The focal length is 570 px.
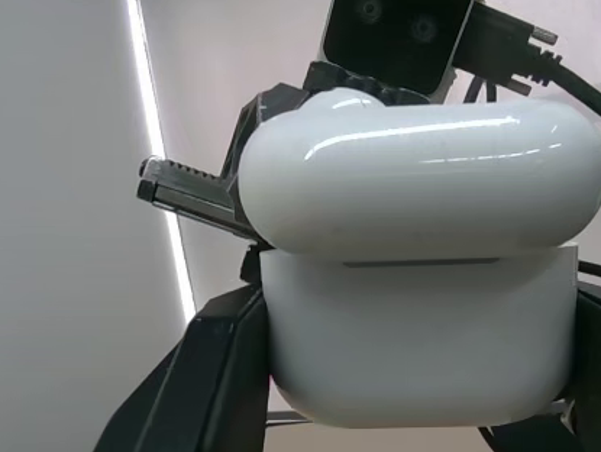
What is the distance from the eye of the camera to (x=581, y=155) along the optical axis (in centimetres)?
6.8

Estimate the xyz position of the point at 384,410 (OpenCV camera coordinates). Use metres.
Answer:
(0.013, 0.029, 0.086)

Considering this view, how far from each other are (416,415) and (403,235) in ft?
0.102

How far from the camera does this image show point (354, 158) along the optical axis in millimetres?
71

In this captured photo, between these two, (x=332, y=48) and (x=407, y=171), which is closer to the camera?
(x=407, y=171)

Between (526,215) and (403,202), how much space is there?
0.051 feet

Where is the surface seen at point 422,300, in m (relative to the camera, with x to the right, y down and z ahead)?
(0.018, 0.011, 0.083)

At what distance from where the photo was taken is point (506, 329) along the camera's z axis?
0.081 m

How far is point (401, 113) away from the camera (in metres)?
0.074

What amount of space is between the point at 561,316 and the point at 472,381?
1.6 centimetres

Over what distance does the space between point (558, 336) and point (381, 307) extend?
0.088ft

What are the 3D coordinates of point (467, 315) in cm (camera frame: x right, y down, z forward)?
(2.5, 1.3, 8.2)

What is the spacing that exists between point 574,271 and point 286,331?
1.74 inches

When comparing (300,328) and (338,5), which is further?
(338,5)

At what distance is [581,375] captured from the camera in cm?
8.3

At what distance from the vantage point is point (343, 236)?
74 millimetres

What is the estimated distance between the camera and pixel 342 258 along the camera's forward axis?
7.9 cm

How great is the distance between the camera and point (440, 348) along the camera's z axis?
83mm

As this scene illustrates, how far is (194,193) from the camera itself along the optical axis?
0.148 metres

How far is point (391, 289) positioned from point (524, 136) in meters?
0.029

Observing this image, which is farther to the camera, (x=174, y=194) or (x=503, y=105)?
(x=174, y=194)
